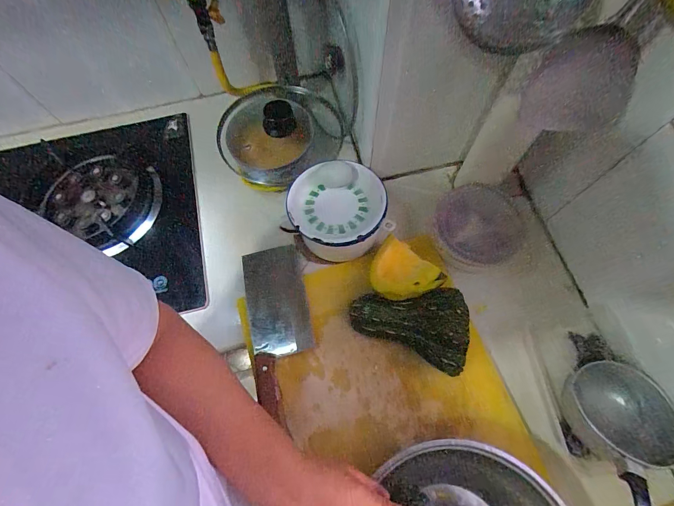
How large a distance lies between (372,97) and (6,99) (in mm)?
722

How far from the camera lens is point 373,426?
1.517 feet

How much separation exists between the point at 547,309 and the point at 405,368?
243mm

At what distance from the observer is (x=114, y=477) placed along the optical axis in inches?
6.90

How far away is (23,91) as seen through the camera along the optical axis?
2.133 ft

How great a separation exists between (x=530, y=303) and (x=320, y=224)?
0.35 metres

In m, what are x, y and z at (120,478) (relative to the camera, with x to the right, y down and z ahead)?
(-0.115, 0.120, 0.177)

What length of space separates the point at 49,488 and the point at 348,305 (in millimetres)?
399

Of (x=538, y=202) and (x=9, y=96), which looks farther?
(x=9, y=96)

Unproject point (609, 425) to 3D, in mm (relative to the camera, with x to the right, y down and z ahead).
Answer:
(364, 229, 443)

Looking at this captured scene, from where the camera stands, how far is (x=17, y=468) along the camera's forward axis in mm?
153

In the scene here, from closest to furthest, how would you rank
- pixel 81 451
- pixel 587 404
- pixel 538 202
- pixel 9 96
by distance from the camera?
pixel 81 451
pixel 587 404
pixel 538 202
pixel 9 96

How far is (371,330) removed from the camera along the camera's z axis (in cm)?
49.9

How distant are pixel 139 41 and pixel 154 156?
0.23m

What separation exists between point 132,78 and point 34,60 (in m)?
0.16

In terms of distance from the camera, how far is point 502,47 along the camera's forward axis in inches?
15.47

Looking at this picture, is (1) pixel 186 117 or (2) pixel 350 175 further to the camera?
(1) pixel 186 117

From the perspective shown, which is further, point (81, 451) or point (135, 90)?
point (135, 90)

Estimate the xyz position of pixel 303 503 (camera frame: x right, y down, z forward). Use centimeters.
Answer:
(-2.9, 22.1, 29.3)

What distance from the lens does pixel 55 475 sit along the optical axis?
161 mm

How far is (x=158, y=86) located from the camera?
736mm

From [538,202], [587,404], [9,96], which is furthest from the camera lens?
[9,96]

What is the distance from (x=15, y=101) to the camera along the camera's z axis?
2.171ft
